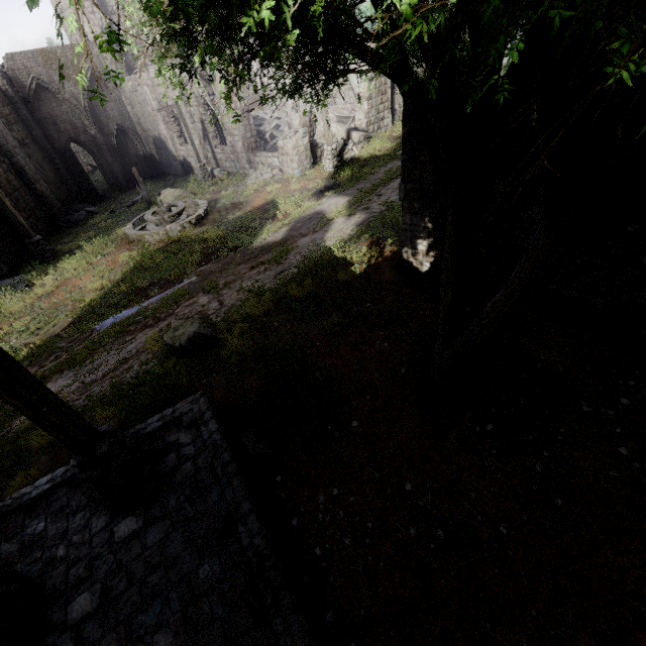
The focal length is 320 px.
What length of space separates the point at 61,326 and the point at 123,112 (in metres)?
25.8

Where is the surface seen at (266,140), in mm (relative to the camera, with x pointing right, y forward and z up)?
(-4667, 26906, 15177)

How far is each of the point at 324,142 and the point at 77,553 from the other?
70.9 feet

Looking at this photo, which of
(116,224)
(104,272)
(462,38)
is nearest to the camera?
(462,38)

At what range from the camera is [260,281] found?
10.8 meters

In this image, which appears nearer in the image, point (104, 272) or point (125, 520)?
point (125, 520)

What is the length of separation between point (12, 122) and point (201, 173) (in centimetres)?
1266

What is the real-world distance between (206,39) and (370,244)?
9786 millimetres

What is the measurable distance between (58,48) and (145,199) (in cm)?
1491

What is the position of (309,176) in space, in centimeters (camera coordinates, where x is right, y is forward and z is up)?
(-76, 1806, 821)

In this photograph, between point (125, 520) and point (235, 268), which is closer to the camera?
point (125, 520)

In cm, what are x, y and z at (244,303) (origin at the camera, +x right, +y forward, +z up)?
(-244, 1009, 61)

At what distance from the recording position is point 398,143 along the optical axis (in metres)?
19.8

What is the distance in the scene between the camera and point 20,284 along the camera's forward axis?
1474cm

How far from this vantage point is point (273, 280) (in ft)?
35.2

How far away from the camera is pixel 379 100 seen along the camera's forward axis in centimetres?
2139

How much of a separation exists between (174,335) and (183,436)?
3979 mm

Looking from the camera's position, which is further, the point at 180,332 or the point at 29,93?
the point at 29,93

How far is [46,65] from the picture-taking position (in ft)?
75.8

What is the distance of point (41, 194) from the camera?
21.5 metres

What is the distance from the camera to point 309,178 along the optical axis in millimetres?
17859

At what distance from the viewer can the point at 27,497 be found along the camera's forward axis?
5.57 m

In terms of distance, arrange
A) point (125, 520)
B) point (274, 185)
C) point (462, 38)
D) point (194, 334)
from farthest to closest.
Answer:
point (274, 185) → point (194, 334) → point (125, 520) → point (462, 38)
